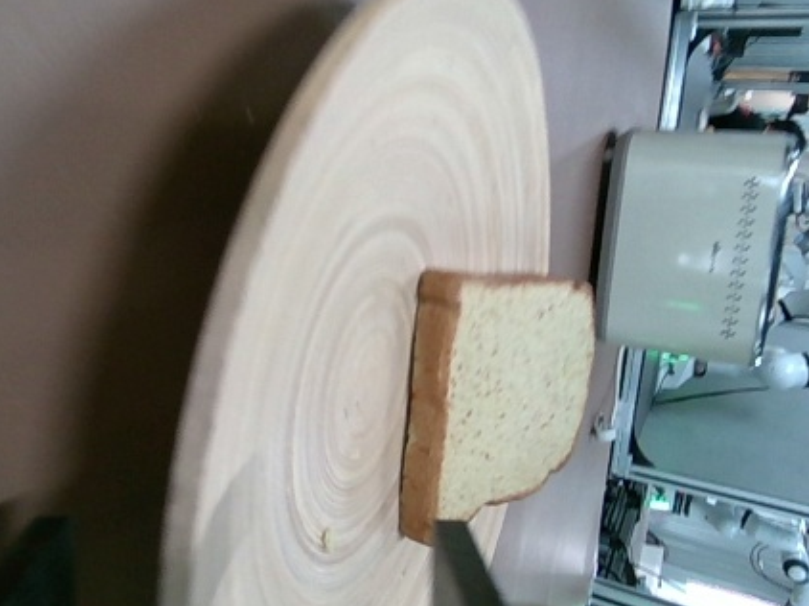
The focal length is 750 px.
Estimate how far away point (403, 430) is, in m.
0.315
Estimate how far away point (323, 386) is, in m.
0.243
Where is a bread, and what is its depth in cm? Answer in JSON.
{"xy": [501, 363], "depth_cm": 33.1}
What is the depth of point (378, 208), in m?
0.257
